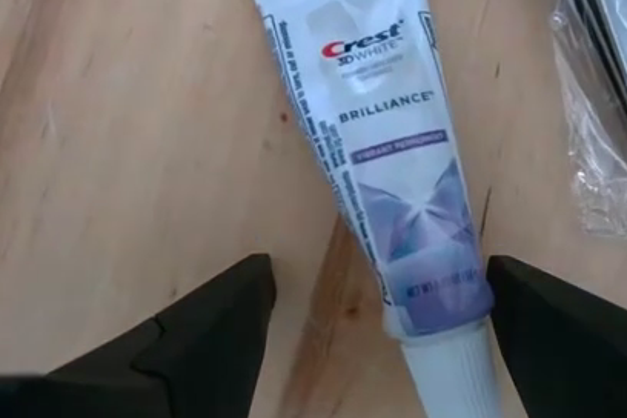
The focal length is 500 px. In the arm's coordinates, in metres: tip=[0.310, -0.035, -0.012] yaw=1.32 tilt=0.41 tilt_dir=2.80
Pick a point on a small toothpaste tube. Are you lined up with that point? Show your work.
Small toothpaste tube: at (386, 206)
Going straight down, the gripper lands at: (382, 281)
Gap right in the picture ≈ -0.002 m
Gap up in the picture ≈ 0.015 m
Picture right, in the arm's axes = (cos(yaw), sin(yaw)) = (cos(1.32), sin(1.32)) = (0.248, 0.969)
Picture up, in the arm's axes = (-sin(yaw), cos(yaw)) = (-0.969, 0.248)
Move = gap right × picture right + gap up × picture up = -0.002 × (0.248, 0.969) + 0.015 × (-0.969, 0.248) = (-0.015, 0.002) m
Target = tip + move = (0.310, -0.035) + (-0.015, 0.002) = (0.295, -0.033) m
Distance to move = √((-0.015)² + 0.002²) = 0.015 m
Lined up (within 0.02 m)? 0.015 < 0.02, so yes
